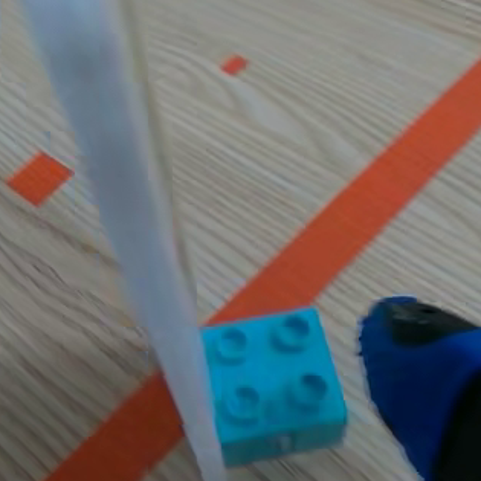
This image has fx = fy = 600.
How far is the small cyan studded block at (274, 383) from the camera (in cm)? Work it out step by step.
Physical size ≈ 3.4 cm
Edges: (261, 316), (288, 452)
Size in the image = √((288 − 261)² + (452 − 316)²) = 139 px
Distance from the camera = focal length × physical size ÷ size in the image = 600 × 3.4 ÷ 139 = 14.7 cm
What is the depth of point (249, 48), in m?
0.245
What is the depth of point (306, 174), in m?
0.206
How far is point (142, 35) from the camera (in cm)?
25.9
